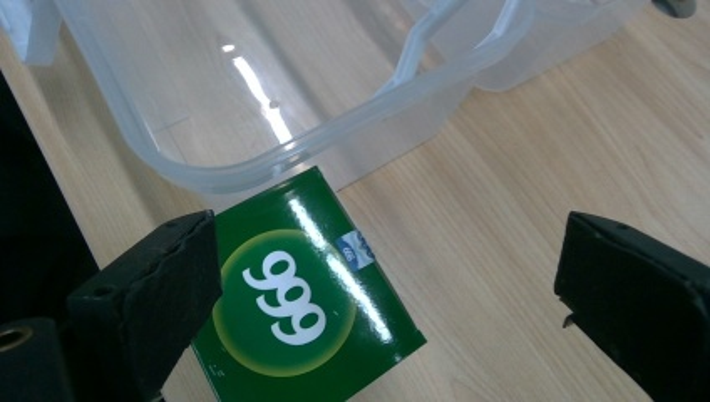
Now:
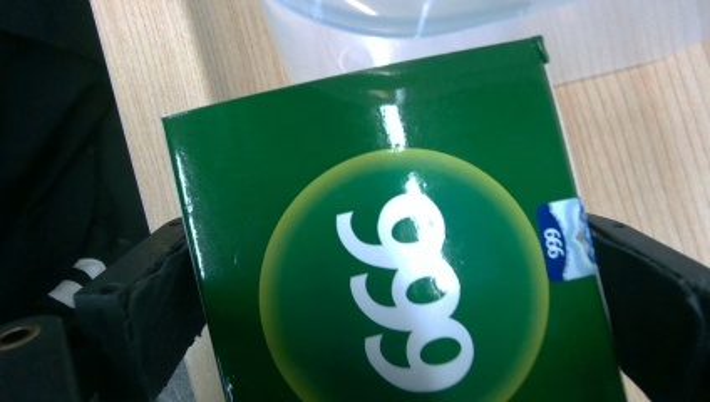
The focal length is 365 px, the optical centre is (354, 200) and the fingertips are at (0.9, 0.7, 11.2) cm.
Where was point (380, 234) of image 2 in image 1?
[265, 274]
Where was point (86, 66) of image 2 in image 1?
[61, 241]
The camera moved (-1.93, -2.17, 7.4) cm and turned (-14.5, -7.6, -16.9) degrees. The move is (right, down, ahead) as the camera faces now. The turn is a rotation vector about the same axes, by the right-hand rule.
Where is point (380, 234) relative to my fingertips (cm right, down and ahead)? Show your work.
In image 1: (265, 274)
Lens distortion: small
Corrected for the turn = (265, 274) rotated by (14.5, 7.6, 16.9) degrees = (312, 160)
Disparity in y = 160 - 234 = -74 px
Pixels from centre = 160 - 200 = -40 px
Depth = (focal length × move down - pixels from centre × move ahead) / disparity = (365 × (-2.17) - (-40) × 7.4) / (-74) = (-792.05 - (-296)) / (-74) = -496.05 / (-74) = 6.7 cm
Right of the camera = (x - centre x) × depth / focal length = (380 - 354) × 6.7 / 365 = 0.5 cm
Down from the camera = (y - centre y) × depth / focal length = (234 - 200) × 6.7 / 365 = 0.6 cm
Offset = (right, down, depth) - fingertips = (0.5, 0.6, 6.7) - (0.9, 0.7, 11.2) = (-0.4, -0.1, -4.5) cm
Between the fingers? maybe
